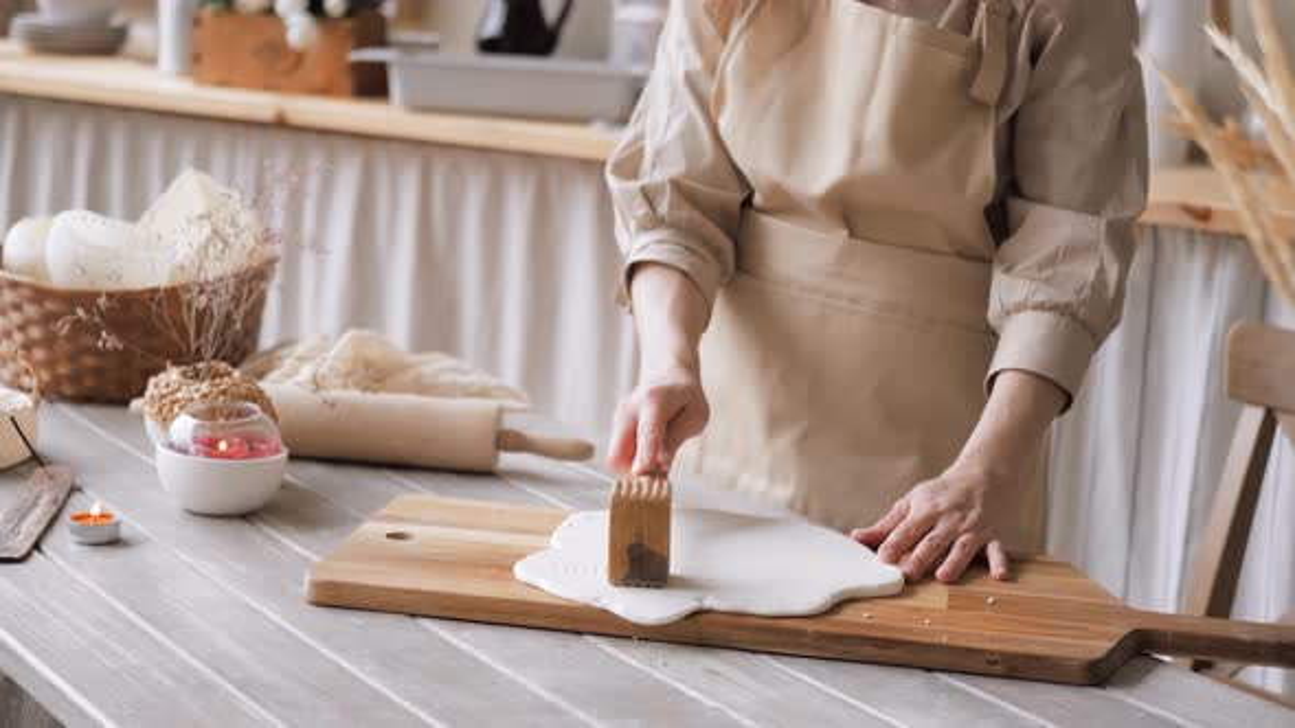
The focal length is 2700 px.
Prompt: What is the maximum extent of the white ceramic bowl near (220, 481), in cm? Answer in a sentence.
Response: At its longest, the white ceramic bowl near (220, 481) measures roughly 9.3 cm.

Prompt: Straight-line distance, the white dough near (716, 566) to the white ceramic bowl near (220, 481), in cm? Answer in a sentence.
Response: Taking depth into account, the white dough near (716, 566) and the white ceramic bowl near (220, 481) are 39.5 cm apart.

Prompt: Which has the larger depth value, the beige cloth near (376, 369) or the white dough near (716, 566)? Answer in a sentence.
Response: From the camera's viewpoint, the farther of the beige cloth near (376, 369) and the white dough near (716, 566) is the beige cloth.

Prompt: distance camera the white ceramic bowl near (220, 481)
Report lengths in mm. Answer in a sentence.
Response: In camera coordinates, the white ceramic bowl near (220, 481) has a depth of 2068 mm.

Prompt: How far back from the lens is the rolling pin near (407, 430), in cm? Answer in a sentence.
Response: The estimated depth of the rolling pin near (407, 430) from the camera is 222.2 cm.

